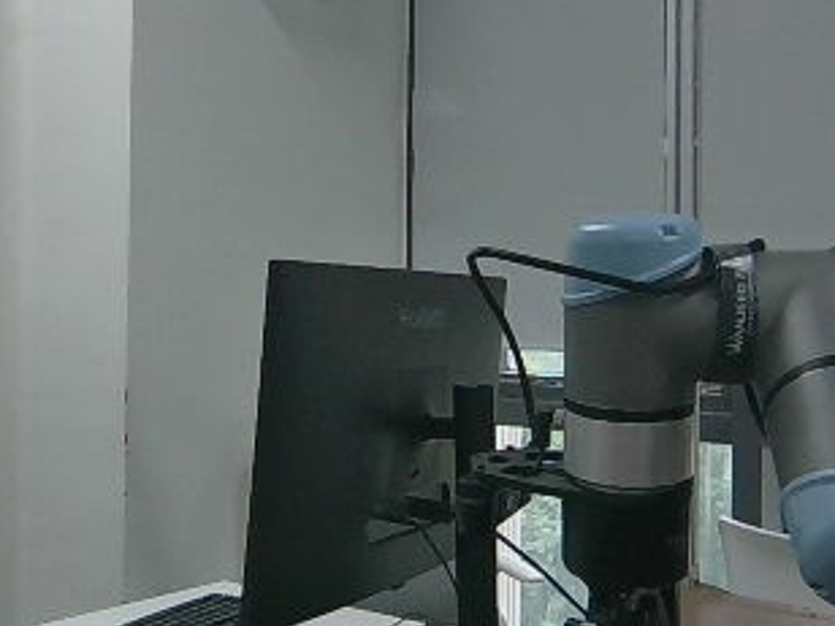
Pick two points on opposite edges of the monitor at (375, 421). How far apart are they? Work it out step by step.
Real size ≈ 31.8 cm
Opposite edges: (360, 601), (388, 269)
Size in the image = √((388 − 360)² + (601 − 269)²) = 333 px
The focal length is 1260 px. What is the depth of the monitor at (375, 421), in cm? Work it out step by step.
Distance from the camera = focal length × real size / size in the image = 1260 × 31.8 / 333 = 120.3 cm
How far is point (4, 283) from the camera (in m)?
2.646
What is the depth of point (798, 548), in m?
0.622
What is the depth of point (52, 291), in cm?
255.7
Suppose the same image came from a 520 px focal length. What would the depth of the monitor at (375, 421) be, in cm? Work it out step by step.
Distance from the camera = focal length × real size / size in the image = 520 × 31.8 / 333 = 49.7 cm
